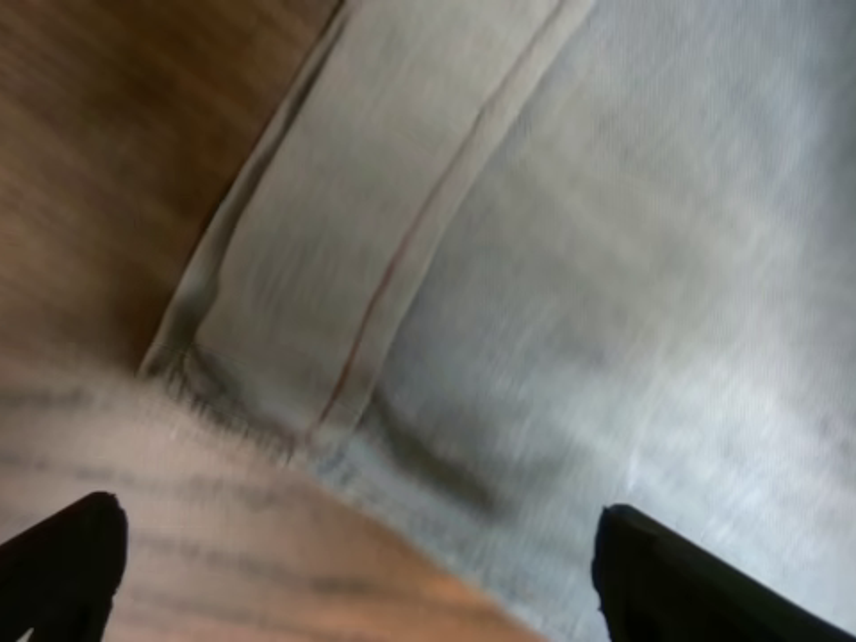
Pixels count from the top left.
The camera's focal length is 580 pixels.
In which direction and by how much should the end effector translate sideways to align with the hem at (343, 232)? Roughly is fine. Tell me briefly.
Roughly 3 mm to the left for the hem at (343, 232).
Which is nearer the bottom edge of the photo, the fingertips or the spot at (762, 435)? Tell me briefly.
The fingertips are nearer the bottom of the photo than the spot at (762, 435).
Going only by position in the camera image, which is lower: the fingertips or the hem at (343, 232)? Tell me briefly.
In the camera image, the fingertips appear lower than the hem at (343, 232).
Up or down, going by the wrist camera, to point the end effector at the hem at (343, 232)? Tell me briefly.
Up, in the camera frame.
